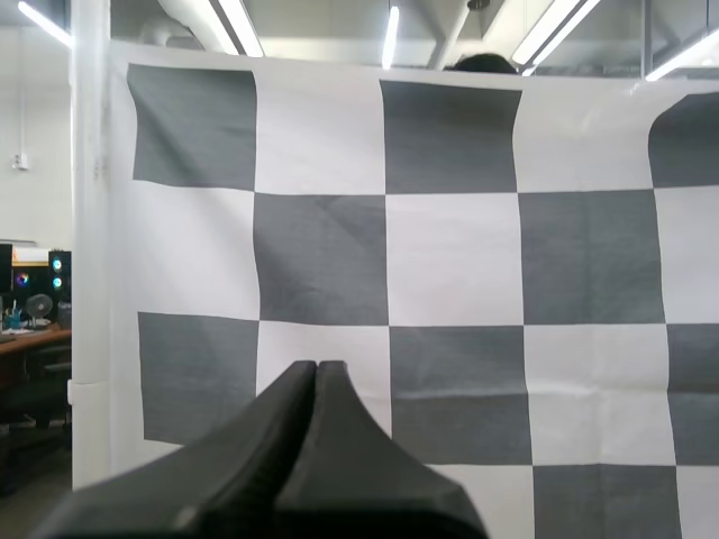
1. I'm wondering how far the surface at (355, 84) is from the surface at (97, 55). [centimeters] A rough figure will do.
31 cm.
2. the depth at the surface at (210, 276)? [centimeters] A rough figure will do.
52 cm.
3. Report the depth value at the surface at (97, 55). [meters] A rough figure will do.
0.51 m.
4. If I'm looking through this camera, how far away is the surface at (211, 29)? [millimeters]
3147 mm.
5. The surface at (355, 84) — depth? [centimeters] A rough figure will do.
53 cm.
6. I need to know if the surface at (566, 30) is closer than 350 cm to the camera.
Yes.
